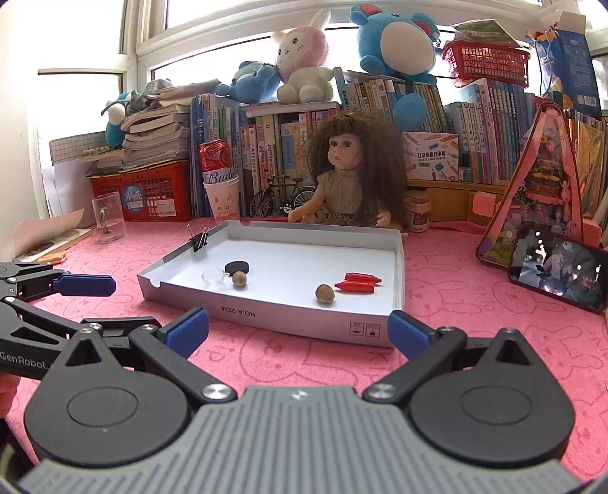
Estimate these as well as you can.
Tell me which of the surface at [390, 86] and the surface at [194, 390] is more distant from the lens.
Probably the surface at [390, 86].
Are the camera and the surface at [228, 211] separated by more than 9 inches? Write 1 for yes and 0 for no.
1
Estimate depth: the surface at [227, 193].
The camera is 22.6 inches from the surface at [227, 193].
